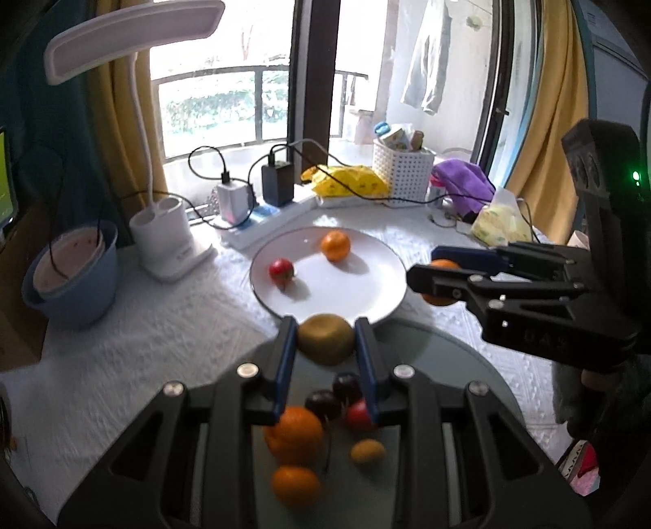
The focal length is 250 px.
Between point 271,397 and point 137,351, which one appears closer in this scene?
point 271,397

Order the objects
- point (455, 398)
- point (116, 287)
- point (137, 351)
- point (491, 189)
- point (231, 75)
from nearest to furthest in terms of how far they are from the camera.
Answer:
point (455, 398) < point (137, 351) < point (116, 287) < point (231, 75) < point (491, 189)

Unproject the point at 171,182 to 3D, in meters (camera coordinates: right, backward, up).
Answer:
(-0.335, -0.456, 0.178)

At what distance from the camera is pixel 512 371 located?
0.666 ft

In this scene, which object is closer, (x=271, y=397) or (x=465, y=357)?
(x=271, y=397)

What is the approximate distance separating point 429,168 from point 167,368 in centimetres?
51.7

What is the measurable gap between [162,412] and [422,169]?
497 mm

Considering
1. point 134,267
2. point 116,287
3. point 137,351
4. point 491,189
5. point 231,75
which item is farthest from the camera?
point 491,189

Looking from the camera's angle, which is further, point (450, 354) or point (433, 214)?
point (433, 214)

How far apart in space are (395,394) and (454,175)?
0.52 meters

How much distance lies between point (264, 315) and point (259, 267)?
5.6 cm

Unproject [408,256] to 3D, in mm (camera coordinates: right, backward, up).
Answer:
(125, -354, 9)

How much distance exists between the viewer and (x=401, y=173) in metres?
0.42

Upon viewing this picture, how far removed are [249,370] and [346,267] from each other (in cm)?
24.8

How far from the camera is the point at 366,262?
326 millimetres

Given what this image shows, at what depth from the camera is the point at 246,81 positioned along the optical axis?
1.312 feet

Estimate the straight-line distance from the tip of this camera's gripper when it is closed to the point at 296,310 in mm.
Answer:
131

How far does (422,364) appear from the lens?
0.22 meters

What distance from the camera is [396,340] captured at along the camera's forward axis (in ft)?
0.79

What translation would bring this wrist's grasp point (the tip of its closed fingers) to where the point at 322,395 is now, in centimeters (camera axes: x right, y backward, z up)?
(-0.1, -4.1, -6.7)

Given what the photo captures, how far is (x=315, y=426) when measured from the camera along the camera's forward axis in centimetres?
14.2

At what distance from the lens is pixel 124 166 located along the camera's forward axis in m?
0.24

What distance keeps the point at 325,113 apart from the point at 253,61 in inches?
7.70

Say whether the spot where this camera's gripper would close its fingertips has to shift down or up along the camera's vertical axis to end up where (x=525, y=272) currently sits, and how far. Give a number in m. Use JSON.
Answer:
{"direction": "up", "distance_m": 0.028}

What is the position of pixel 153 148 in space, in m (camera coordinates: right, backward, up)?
(-0.239, -0.263, 0.160)

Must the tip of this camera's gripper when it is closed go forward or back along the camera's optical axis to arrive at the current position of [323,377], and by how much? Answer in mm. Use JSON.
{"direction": "forward", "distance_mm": 76}

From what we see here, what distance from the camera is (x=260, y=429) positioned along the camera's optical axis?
0.16 metres
